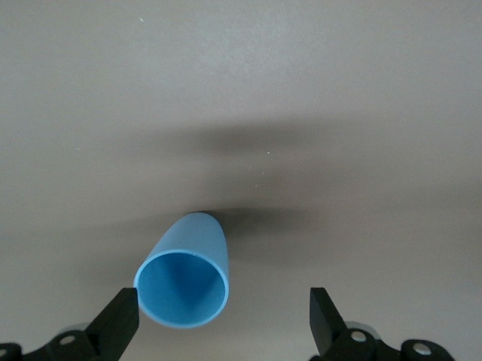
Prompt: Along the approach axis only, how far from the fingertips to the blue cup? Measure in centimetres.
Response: 13.3

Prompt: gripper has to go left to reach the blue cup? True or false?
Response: true

